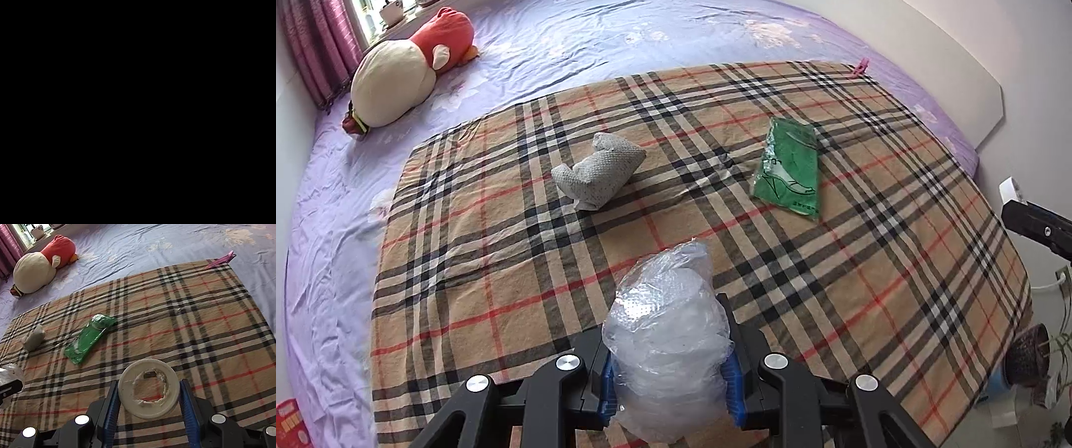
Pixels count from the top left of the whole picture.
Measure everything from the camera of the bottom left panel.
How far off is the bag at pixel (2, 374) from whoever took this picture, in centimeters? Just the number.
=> 21.1
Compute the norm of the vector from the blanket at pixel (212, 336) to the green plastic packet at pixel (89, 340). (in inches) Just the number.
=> 6.7
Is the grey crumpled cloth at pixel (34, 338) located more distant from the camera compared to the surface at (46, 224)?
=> Nope.
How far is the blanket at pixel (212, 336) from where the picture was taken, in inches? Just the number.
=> 8.3
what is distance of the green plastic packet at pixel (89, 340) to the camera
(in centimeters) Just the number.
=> 26.3
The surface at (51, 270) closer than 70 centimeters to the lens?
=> Nope.
